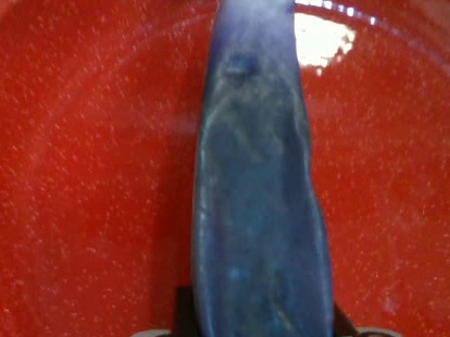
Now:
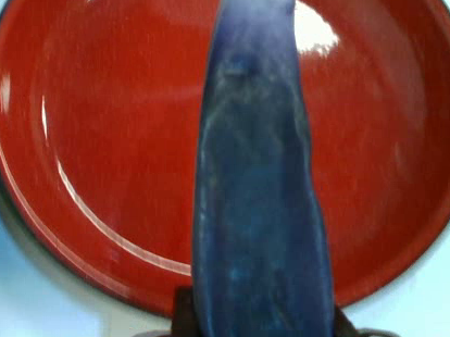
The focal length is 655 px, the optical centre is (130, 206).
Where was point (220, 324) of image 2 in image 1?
moved
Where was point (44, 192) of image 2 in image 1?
out of view
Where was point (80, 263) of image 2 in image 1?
out of view
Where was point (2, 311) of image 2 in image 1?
out of view
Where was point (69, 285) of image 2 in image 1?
out of view
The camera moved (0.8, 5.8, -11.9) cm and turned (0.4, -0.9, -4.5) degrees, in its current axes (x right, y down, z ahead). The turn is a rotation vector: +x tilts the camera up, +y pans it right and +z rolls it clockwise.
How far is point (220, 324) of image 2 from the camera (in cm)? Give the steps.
Same point in image 1: it moved, so can't triangulate
Depth ~ 15.1 cm
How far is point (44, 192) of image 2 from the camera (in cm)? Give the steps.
Same point in image 1: out of view, so can't triangulate
Depth ~ 32.9 cm
